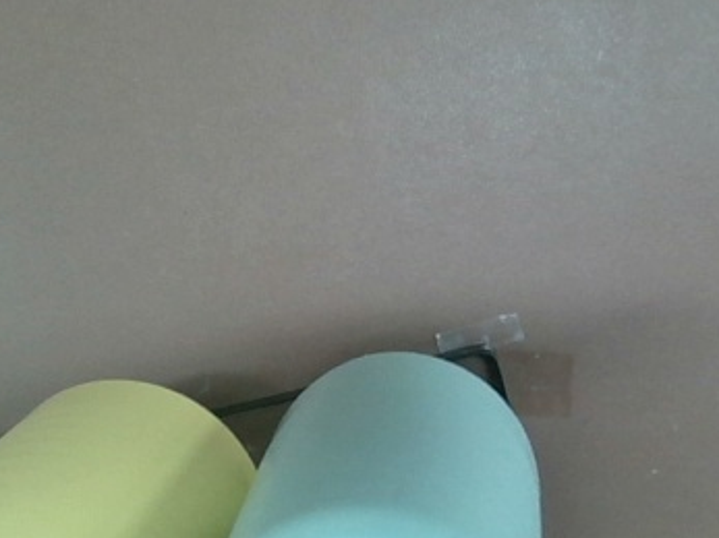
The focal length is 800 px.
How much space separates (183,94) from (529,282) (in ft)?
0.449

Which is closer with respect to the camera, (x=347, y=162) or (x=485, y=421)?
(x=485, y=421)

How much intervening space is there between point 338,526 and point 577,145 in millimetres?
189

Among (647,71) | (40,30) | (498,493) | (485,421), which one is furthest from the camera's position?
(40,30)

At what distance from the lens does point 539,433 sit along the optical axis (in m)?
0.282

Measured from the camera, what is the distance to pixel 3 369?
0.302 meters

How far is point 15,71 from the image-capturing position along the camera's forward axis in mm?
295

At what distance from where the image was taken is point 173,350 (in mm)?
295

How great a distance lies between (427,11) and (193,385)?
155 mm

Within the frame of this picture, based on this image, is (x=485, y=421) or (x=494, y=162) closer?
(x=485, y=421)

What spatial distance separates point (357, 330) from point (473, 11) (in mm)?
117

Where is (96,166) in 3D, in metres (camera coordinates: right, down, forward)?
(-0.091, -0.035, 0.294)

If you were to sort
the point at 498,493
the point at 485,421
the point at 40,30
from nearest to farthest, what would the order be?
the point at 498,493 < the point at 485,421 < the point at 40,30

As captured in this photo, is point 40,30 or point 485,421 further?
point 40,30

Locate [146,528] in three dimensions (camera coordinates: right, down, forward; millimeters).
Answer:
(-43, 53, 163)

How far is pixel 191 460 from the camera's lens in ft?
0.618

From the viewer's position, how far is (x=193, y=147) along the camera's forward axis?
29.0cm

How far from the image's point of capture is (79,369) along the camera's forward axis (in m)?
0.299

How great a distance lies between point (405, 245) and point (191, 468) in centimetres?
12.4

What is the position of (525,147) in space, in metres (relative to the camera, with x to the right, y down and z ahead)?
(0.058, -0.042, 0.277)

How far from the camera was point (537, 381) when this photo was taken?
281 mm

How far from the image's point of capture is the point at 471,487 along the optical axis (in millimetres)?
141

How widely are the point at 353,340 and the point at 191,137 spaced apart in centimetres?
9.0
